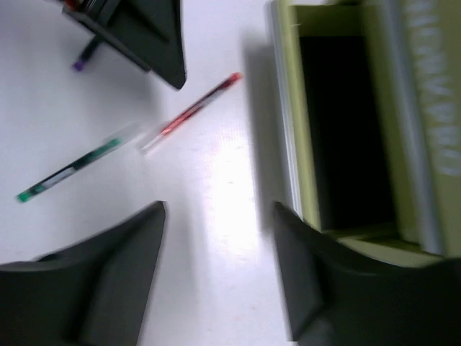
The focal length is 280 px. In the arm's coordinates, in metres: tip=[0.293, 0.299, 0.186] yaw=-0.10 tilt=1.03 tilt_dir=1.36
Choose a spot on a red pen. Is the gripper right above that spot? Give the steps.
Red pen: at (153, 140)
Going straight down, the gripper lands at: (196, 211)
Offset right in the picture: about -0.051 m
Offset up in the picture: about 0.078 m
Picture right, in the arm's axes = (cos(yaw), sin(yaw)) = (cos(-0.10), sin(-0.10)) = (0.995, -0.100)
Picture up, in the arm's axes = (-sin(yaw), cos(yaw)) = (0.100, 0.995)
Move = offset right * picture right + offset up * picture up = -0.051 * (0.995, -0.100) + 0.078 * (0.100, 0.995) = (-0.043, 0.083) m
New position = tip + move = (0.293, 0.299) + (-0.043, 0.083) = (0.250, 0.382) m
Length of the move = sqrt((-0.043)^2 + 0.083^2) = 0.093 m
Lined up (within 0.02 m)? 0.093 >= 0.02, so no
